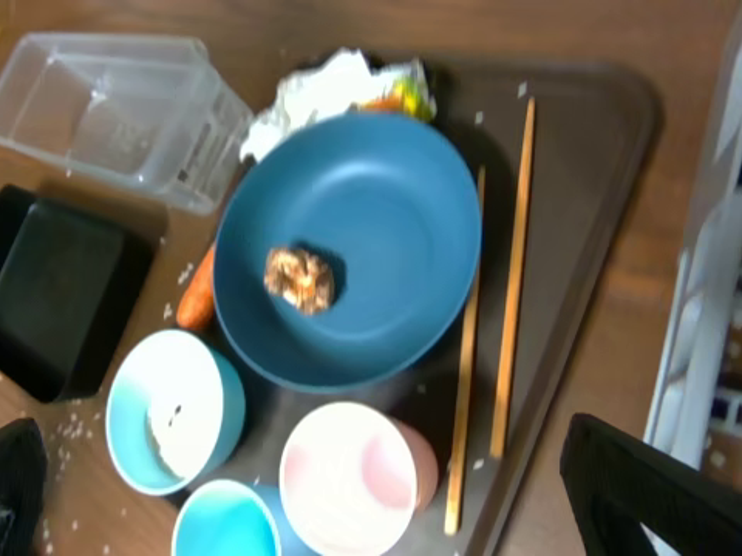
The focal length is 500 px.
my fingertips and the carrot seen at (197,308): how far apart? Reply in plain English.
That's about 33.8 centimetres.
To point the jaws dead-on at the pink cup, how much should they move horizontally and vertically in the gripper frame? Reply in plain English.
Approximately 2.6 centimetres right and 13.0 centimetres down.
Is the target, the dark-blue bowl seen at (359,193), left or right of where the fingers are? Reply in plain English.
It's right for the dark-blue bowl.
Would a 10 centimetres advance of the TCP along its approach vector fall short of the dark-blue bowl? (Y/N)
Y
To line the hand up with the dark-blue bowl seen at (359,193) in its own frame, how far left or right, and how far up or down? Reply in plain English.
You'd move 3.8 centimetres right and 3.5 centimetres down.
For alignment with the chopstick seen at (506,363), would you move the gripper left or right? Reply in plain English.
right
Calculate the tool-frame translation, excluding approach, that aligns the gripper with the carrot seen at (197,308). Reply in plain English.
To center the carrot seen at (197,308) on the tool axis, the gripper moves 9.4 centimetres left and 12.8 centimetres down.
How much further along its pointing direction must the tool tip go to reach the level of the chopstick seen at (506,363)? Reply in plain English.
Something like 18.9 centimetres.
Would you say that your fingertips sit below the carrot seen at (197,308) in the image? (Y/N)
Y.
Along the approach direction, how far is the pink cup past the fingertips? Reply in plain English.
Around 11.9 centimetres forward.
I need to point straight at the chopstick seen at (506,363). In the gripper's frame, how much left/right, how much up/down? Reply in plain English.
Move the gripper 12.2 centimetres right and 10.8 centimetres down.
